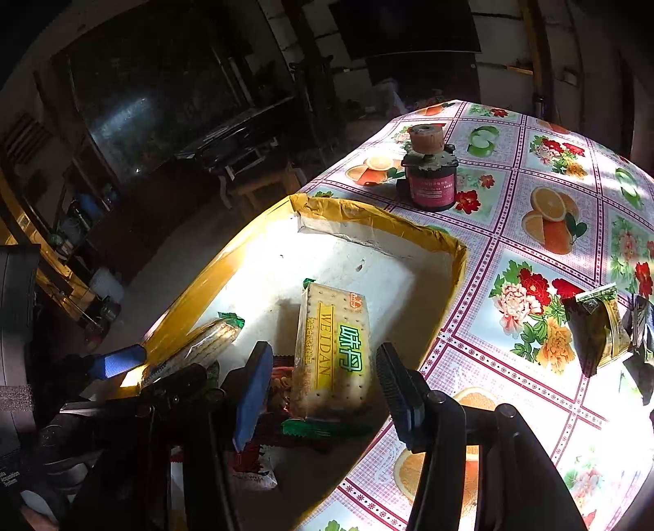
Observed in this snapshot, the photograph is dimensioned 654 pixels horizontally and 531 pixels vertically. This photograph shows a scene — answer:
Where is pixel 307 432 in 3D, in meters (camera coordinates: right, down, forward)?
(-0.008, 0.082, 0.120)

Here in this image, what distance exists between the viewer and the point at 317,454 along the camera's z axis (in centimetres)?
13.7

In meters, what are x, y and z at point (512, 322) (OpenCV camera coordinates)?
(0.144, 0.031, 0.149)

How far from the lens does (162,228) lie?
2.299 meters

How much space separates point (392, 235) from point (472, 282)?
3.19 inches

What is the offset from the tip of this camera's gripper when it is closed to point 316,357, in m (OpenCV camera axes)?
(-0.005, 0.008, 0.016)

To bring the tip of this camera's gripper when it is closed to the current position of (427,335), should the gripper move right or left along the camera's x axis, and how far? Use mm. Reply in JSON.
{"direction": "right", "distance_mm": 74}

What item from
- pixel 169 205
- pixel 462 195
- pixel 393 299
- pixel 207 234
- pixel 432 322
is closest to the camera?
pixel 432 322

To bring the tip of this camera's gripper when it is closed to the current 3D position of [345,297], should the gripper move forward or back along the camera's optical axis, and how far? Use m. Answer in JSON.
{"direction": "forward", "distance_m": 0.052}

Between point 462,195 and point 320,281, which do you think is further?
point 462,195

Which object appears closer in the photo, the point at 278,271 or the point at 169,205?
the point at 278,271

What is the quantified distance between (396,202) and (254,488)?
0.310 m

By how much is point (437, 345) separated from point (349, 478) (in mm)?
110

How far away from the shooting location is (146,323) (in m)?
1.565

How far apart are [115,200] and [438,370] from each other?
288.2 cm

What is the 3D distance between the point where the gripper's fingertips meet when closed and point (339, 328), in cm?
3.6

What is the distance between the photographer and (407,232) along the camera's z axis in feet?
0.650

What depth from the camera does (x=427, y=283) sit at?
0.634 ft

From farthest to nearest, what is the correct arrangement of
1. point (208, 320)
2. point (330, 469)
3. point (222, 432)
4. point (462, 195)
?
point (462, 195), point (208, 320), point (330, 469), point (222, 432)

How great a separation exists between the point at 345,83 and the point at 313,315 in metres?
2.844

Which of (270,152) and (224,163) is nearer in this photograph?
(224,163)

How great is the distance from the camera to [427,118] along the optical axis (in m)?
0.367

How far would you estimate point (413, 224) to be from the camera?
7.56 inches

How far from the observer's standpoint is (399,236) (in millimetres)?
206

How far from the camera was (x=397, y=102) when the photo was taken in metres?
1.623

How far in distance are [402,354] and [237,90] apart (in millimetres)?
3503

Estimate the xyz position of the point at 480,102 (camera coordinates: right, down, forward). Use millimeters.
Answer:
(1340, -1532, 1409)
